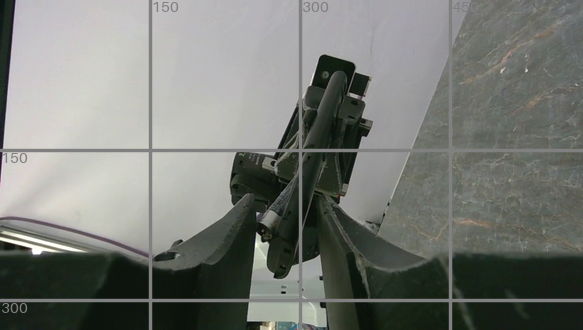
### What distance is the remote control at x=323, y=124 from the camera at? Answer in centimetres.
17.6

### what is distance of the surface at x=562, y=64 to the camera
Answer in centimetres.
35.2

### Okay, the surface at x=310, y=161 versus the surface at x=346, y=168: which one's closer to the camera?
surface at x=310, y=161

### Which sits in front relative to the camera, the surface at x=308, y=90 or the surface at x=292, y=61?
surface at x=308, y=90

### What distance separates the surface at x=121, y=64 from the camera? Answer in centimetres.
67.5

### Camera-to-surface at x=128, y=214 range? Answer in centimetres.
76.1

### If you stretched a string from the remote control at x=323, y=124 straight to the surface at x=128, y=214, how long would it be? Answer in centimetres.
74.3

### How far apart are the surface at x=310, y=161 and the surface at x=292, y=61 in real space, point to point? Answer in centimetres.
57.6

